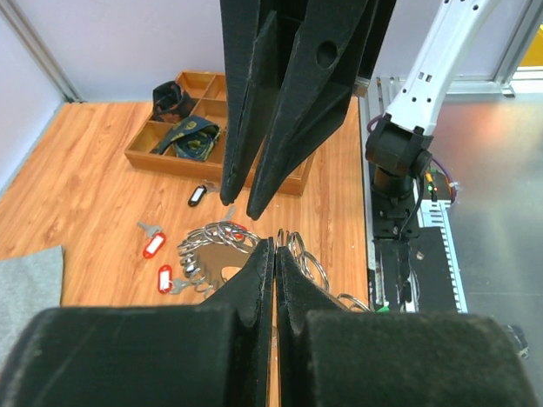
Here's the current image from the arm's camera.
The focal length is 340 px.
From the viewpoint of this photo, point column 11, row 155 is seventy-three centimetres away.
Seen from the camera, point column 159, row 205 lies at a depth of sixty-two centimetres.
Going straight from point column 442, row 39 to point column 96, row 176 covers sixty-four centimetres.
The distance from the camera to point column 255, row 192 is sixteen centimetres.
The distance between the lens and point column 442, row 39 is forty-one centimetres.
The vector from point column 425, row 176 to point column 159, row 205 has a length of forty-eight centimetres.
Point column 96, row 176 appears at a camera distance of sixty-eight centimetres.
